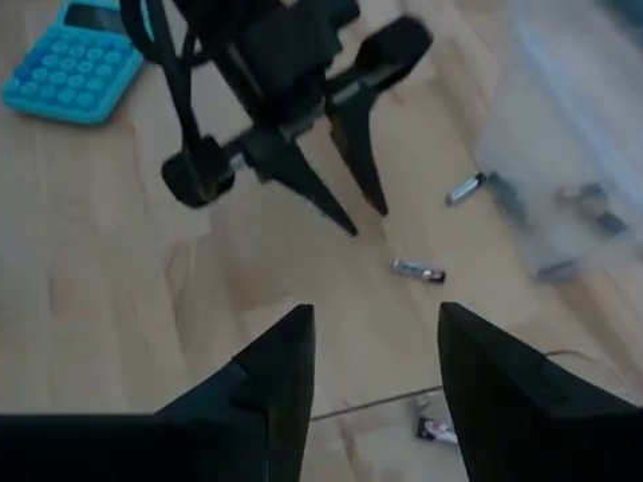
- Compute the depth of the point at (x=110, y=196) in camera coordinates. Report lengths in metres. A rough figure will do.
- That's 0.39 metres.
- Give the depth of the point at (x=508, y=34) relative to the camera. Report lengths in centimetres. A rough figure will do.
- Depth: 49 centimetres.
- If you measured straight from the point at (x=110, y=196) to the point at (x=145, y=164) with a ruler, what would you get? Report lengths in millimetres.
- About 43 millimetres apart.
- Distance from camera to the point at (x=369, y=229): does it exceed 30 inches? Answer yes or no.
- No.
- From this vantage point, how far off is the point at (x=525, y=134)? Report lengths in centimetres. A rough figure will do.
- That's 38 centimetres.
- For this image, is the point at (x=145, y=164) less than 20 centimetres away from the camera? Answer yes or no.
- No.
